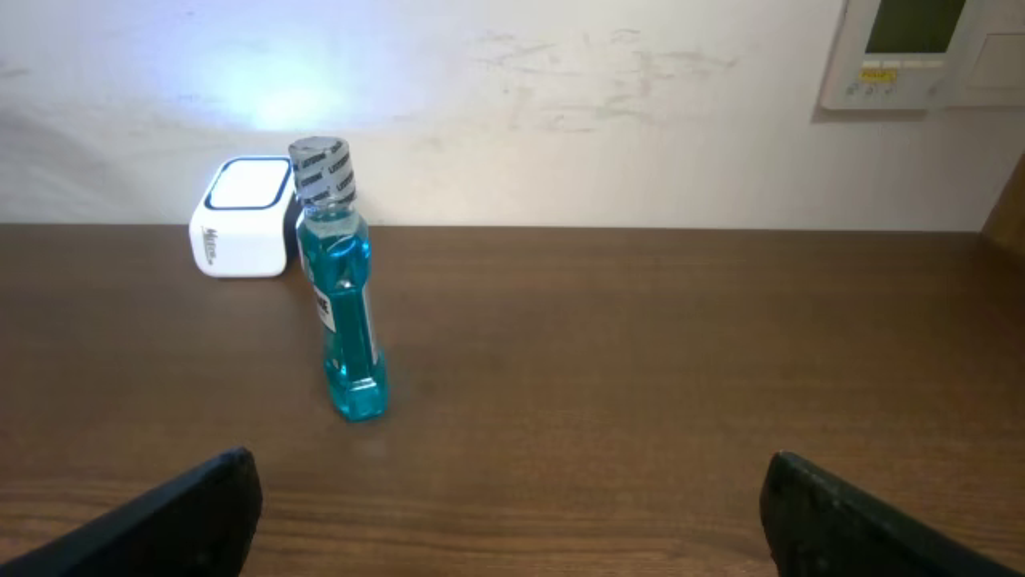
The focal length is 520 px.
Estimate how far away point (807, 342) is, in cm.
42.2
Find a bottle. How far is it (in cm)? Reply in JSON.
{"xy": [332, 231], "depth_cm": 27.8}
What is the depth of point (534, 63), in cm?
54.1
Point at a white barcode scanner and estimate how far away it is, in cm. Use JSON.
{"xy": [247, 210], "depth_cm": 49.7}
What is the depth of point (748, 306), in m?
0.47
